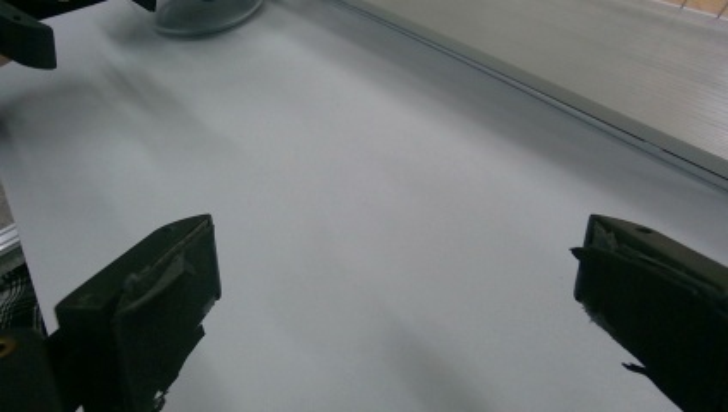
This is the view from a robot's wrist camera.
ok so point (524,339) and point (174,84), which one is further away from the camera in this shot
point (174,84)
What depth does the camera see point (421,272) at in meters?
0.183 m
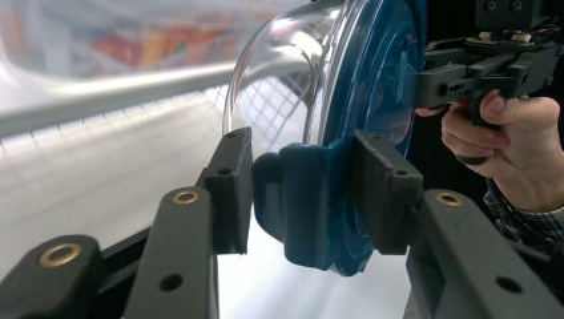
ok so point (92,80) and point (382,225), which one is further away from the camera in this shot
point (92,80)
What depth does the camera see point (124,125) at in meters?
0.368 m
